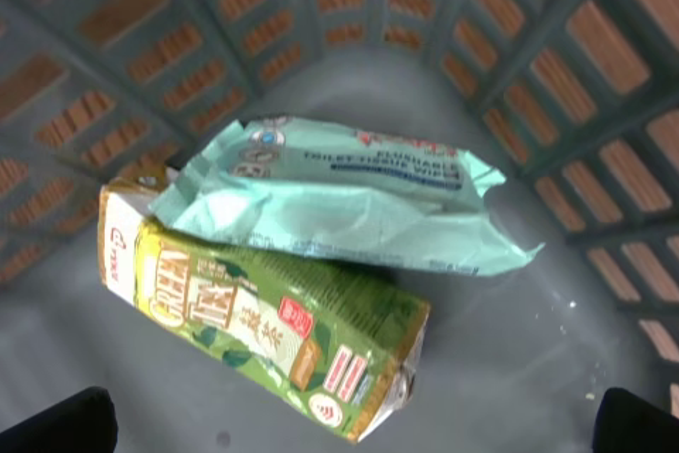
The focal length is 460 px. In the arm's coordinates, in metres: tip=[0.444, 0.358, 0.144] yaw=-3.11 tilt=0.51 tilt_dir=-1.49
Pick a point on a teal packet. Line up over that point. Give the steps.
Teal packet: pixel (311, 188)
Where the gripper would land: (348, 358)
Gap right in the picture ≈ -0.013 m
Gap up in the picture ≈ 0.058 m
Picture right, in the arm's axes = (cos(yaw), sin(yaw)) = (cos(-3.11), sin(-3.11)) = (-1.000, -0.032)
Picture up, in the arm's axes = (-sin(yaw), cos(yaw)) = (0.032, -1.000)
Move = gap right × picture right + gap up × picture up = -0.013 × (-1.000, -0.032) + 0.058 × (0.032, -1.000) = (0.015, -0.058) m
Goal = tip + move = (0.444, 0.358) + (0.015, -0.058) = (0.459, 0.300) m
Distance to move = √(0.015² + (-0.058)²) = 0.060 m
Already lined up (within 0.02 m)? 0.060 ≥ 0.02, so no
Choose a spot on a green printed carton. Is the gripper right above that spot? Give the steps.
Green printed carton: pixel (303, 322)
Where the gripper would land: (348, 358)
Gap right in the picture ≈ -0.017 m
Gap up in the picture ≈ 0.012 m
Picture right, in the arm's axes = (cos(yaw), sin(yaw)) = (cos(-3.11), sin(-3.11)) = (-1.000, -0.032)
Picture up, in the arm's axes = (-sin(yaw), cos(yaw)) = (0.032, -1.000)
Move = gap right × picture right + gap up × picture up = -0.017 × (-1.000, -0.032) + 0.012 × (0.032, -1.000) = (0.017, -0.011) m
Goal = tip + move = (0.444, 0.358) + (0.017, -0.011) = (0.461, 0.347) m
Distance to move = √(0.017² + (-0.011)²) = 0.02025 m
Lined up (within 0.02 m)? 0.02025 ≥ 0.02, so no
